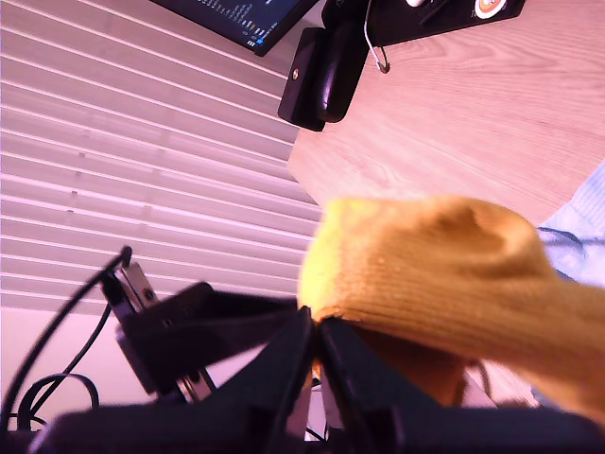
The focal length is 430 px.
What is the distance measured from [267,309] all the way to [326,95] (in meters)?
0.554

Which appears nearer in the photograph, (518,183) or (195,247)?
(518,183)

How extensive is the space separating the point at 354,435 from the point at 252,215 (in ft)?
2.851

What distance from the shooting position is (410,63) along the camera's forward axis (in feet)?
1.814

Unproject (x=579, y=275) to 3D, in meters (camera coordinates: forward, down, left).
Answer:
(0.317, 0.034, -0.200)

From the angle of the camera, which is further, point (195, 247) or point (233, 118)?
point (195, 247)

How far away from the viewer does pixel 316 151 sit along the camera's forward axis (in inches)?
29.96

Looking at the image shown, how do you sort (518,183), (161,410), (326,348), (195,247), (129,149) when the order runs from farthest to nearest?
(195,247)
(129,149)
(518,183)
(326,348)
(161,410)

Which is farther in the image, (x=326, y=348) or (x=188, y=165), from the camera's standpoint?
(x=188, y=165)

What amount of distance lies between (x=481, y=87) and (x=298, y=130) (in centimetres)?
47.2

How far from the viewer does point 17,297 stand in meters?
0.878

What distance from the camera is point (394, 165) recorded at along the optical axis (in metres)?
0.547

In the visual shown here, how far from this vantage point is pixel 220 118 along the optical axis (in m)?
0.807

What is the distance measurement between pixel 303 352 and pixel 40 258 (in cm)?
91.4

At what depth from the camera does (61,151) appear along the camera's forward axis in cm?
76.0

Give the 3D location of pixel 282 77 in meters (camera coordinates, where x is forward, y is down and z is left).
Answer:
(0.800, -0.284, 0.050)

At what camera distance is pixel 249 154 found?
2.822ft

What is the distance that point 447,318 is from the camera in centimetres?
12.6

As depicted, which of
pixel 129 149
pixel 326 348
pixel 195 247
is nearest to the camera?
pixel 326 348

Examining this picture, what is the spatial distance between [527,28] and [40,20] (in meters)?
0.675

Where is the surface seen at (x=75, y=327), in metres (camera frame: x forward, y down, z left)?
(0.934, 0.213, 0.508)

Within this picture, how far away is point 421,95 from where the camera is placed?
0.524 metres

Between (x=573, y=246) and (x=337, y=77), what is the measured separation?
0.449m
